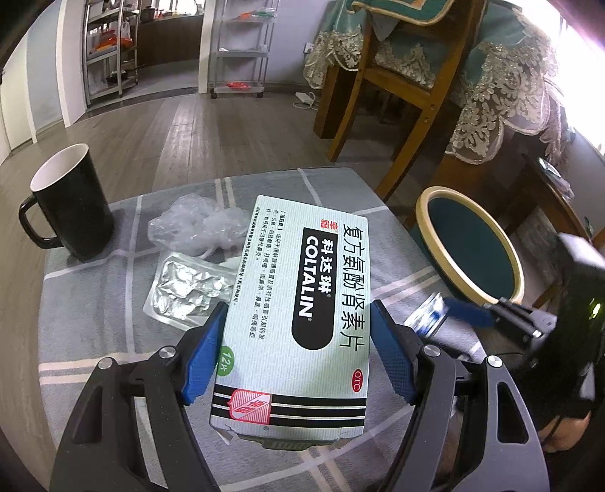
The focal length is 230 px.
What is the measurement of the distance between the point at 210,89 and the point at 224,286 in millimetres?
1600

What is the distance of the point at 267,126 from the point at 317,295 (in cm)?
105.7

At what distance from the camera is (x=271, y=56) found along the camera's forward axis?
115.8cm

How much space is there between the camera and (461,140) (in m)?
0.384

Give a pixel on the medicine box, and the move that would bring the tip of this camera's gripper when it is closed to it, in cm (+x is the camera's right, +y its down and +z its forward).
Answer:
[303,288], offset (0.2, -1.6, -2.1)

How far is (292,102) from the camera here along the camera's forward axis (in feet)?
4.150

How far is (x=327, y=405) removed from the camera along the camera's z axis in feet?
0.269

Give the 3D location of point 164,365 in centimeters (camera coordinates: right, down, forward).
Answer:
(-4.7, 4.1, 6.3)

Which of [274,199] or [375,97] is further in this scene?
[375,97]

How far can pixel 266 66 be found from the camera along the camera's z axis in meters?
1.131

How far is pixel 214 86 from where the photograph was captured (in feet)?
3.872

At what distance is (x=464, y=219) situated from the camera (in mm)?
394

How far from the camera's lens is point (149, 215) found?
0.246m

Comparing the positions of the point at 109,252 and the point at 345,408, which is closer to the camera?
the point at 345,408

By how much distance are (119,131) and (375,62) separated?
3.954ft

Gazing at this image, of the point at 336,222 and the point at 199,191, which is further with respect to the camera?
the point at 199,191

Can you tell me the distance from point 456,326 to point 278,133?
38.53 inches

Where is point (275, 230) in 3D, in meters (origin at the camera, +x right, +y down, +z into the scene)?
(-0.013, -0.009, 0.123)
